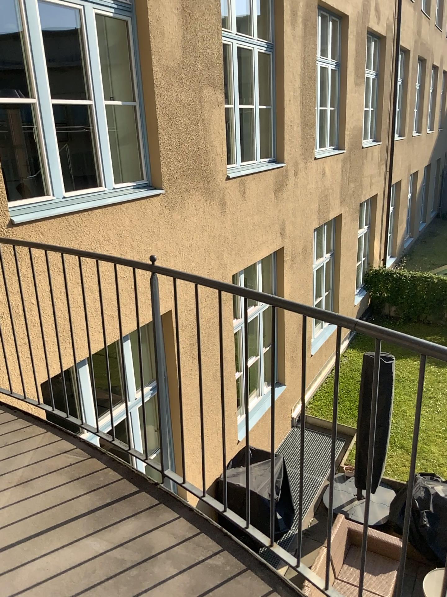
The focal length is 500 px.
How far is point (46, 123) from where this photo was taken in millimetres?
3910

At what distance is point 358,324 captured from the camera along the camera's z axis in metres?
1.31

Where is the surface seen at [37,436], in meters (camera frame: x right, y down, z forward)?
(-1.01, 0.75, 2.66)

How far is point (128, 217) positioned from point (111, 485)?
286 cm

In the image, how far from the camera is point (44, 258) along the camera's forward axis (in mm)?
3768

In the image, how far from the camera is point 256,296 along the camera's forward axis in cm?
161

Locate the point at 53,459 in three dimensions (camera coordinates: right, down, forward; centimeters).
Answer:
(-85, 81, 246)

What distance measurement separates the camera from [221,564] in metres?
1.82

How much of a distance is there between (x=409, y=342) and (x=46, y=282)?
10.4 feet

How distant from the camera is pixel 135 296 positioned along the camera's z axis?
11.6 feet

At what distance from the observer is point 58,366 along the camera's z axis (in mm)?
4027

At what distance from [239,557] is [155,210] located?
345 centimetres

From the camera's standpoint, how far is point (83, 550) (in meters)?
1.92

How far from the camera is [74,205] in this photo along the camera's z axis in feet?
13.7

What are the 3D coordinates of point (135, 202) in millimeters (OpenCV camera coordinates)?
(-839, -879, 4645)

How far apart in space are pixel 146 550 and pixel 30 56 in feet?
11.6

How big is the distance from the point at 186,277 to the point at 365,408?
29.7 inches
